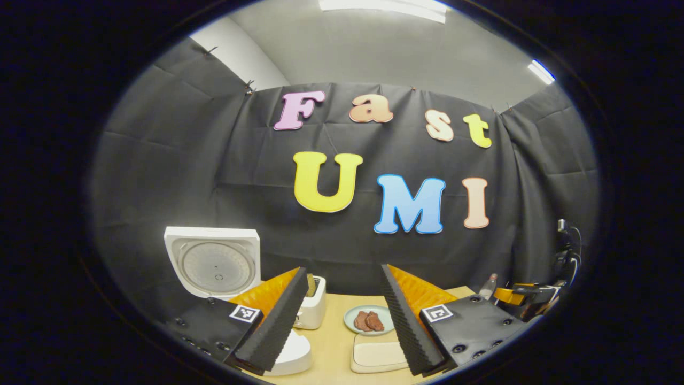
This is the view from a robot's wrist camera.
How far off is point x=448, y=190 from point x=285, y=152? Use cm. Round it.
91 cm
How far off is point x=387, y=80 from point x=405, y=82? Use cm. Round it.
25 cm
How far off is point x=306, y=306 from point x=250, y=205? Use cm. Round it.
67 cm
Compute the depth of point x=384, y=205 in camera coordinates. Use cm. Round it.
81 cm
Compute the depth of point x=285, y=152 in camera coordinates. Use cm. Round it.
88 cm
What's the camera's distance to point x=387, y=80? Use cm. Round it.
180 cm
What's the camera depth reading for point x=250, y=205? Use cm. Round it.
85 cm
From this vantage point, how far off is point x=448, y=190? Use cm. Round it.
77 cm
